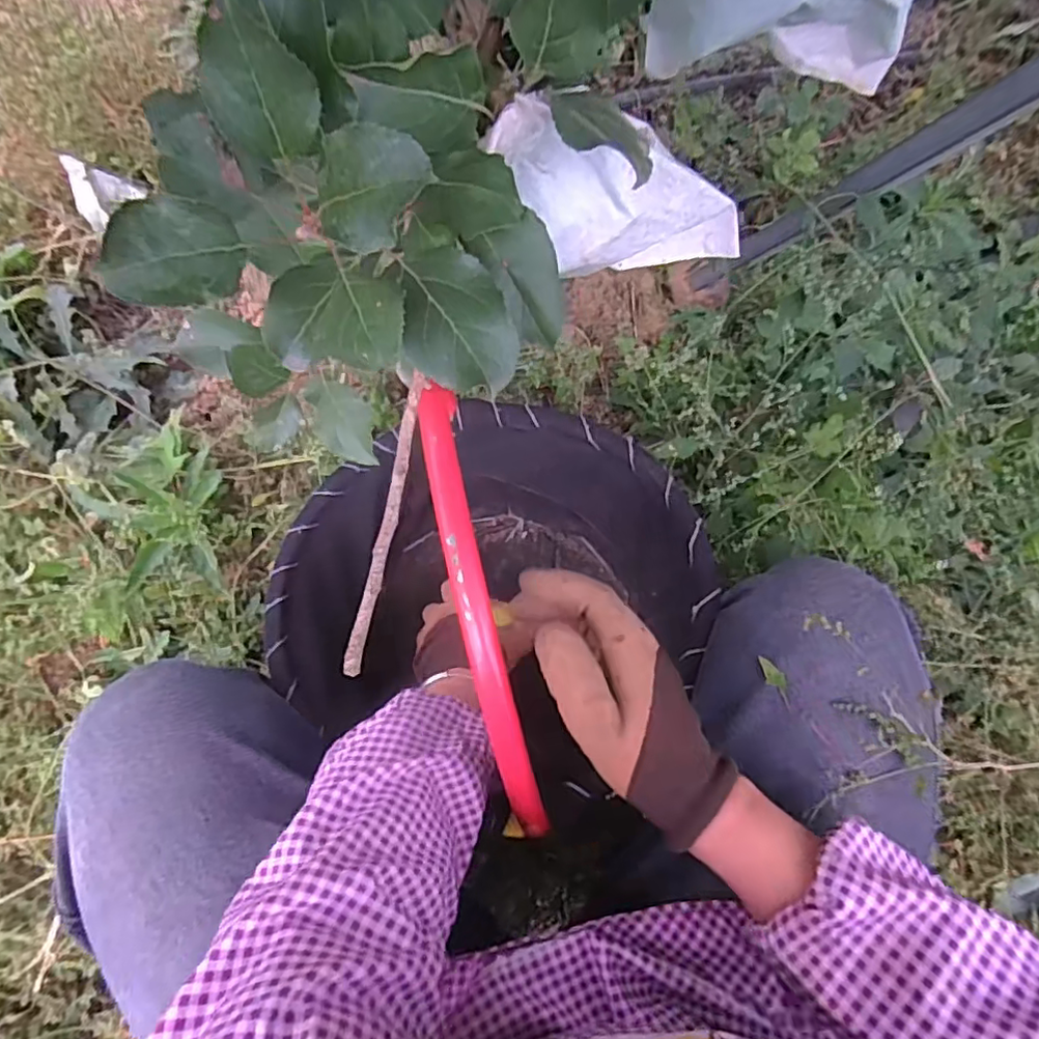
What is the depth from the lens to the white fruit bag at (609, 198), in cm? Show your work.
Opposite edges: (483, 140), (738, 256)
Real span parallel to the image plane ≈ 13.4 cm
Span in pixels = sqrt((738 - 483)^2 + (256 - 140)^2) = 280 px
Focal length ≈ 620 px
Depth = focal length * real span / span in pixels = 620 * 13.4 / 280 = 29.7 cm
